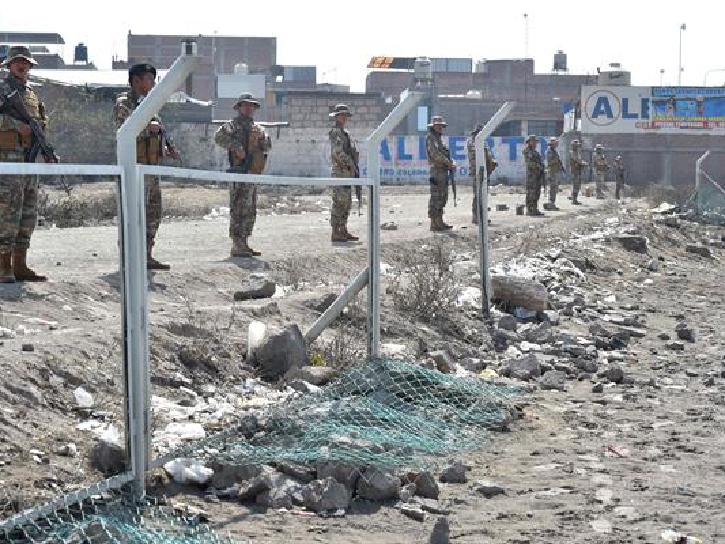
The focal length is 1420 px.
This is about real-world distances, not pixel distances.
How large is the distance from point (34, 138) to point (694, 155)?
49.9 meters

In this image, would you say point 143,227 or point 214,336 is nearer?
point 143,227

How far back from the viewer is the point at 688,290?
17913 millimetres

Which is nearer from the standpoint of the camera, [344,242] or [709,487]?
[709,487]

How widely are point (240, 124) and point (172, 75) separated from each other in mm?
7808

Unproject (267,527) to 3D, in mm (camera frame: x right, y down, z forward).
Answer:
(-368, 985, 5471)

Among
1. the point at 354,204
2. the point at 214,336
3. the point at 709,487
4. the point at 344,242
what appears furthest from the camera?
the point at 354,204

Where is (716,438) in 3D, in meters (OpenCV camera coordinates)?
(1.96, 0.92, 7.84)

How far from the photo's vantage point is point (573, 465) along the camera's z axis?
7.01 metres

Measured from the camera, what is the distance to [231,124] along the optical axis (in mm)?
12931

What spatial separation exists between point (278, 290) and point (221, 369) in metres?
2.45

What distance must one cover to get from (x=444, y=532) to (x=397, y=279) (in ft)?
20.7

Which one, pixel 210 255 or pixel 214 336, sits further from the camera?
pixel 210 255

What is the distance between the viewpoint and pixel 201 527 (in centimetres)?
527

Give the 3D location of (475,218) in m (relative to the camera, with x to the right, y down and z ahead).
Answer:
(1.64, -0.78, 20.57)

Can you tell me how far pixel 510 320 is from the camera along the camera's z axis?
1156 cm

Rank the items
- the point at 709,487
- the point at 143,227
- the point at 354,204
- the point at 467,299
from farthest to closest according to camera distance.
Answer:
the point at 354,204 > the point at 467,299 > the point at 709,487 > the point at 143,227

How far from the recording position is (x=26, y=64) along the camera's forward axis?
9473 mm

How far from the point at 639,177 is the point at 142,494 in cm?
5364

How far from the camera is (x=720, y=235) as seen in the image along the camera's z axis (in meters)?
28.4

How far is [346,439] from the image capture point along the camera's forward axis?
6.38 metres

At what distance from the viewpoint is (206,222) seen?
18286mm

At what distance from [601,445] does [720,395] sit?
228 cm
